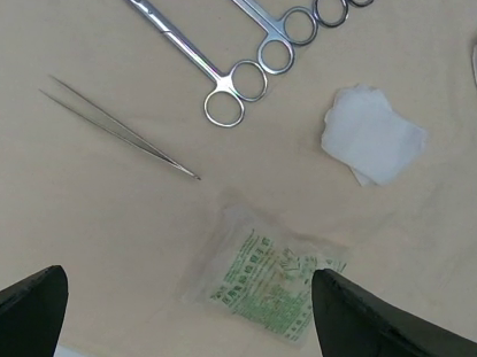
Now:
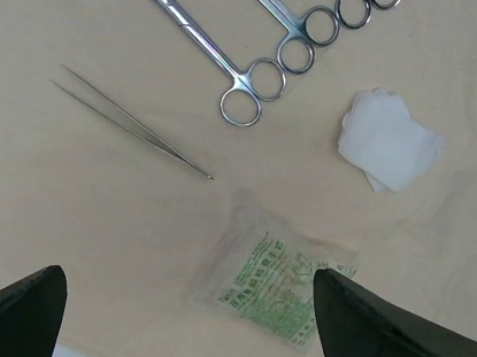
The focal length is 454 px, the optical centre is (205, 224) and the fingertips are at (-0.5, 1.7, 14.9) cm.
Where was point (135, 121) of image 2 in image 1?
[122, 126]
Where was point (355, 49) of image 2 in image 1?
[335, 47]
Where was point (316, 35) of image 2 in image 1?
[295, 35]
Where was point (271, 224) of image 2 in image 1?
[258, 221]
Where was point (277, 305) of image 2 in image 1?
[267, 301]
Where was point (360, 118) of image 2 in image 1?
[342, 114]
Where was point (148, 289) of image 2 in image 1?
[142, 289]
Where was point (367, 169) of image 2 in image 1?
[352, 164]
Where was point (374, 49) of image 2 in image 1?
[353, 46]
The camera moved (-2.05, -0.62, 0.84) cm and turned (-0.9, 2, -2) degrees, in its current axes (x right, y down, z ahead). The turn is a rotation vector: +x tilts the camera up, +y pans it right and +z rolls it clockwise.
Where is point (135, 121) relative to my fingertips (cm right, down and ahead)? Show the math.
In image 1: (122, 126)
Lens distortion: small
With the camera's turn undone = (122, 126) rotated by (0.9, -2, 2) degrees = (109, 115)
Parallax in x = 109 - 135 = -26 px
Pixels from centre = 109 - 205 = -96 px
Depth = (focal length · move right - pixels from centre · move ahead) / parallax = (454 · (-2.05) - (-96) · 0.84) / (-26) = (-930.7 - (-80.64)) / (-26) = -850.06 / (-26) = 32.7 cm
Right of the camera = (x - centre x) · depth / focal length = (135 - 205) · 32.7 / 454 = -5.0 cm
Down from the camera = (y - centre y) · depth / focal length = (121 - 224) · 32.7 / 454 = -7.4 cm
Offset = (right, down, depth) - fingertips = (-5.0, -7.4, 32.7) - (-0.5, 1.7, 14.9) = (-4.5, -9.1, 17.8) cm
Between the fingers? no
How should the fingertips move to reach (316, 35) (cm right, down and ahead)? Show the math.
In image 1: (295, 35)
Lens distortion: small
With the camera's turn undone = (295, 35) rotated by (0.9, -2, 2) degrees = (286, 31)
Parallax in x = 286 - 316 = -30 px
Pixels from centre = 286 - 205 = 81 px
Depth = (focal length · move right - pixels from centre · move ahead) / parallax = (454 · (-2.05) - 81 · 0.84) / (-30) = (-930.7 - 68.04) / (-30) = -998.74 / (-30) = 33.3 cm
Right of the camera = (x - centre x) · depth / focal length = (316 - 205) · 33.3 / 454 = 8.1 cm
Down from the camera = (y - centre y) · depth / focal length = (35 - 224) · 33.3 / 454 = -13.9 cm
Offset = (right, down, depth) - fingertips = (8.1, -13.9, 33.3) - (-0.5, 1.7, 14.9) = (8.6, -15.6, 18.4) cm
Between the fingers? no
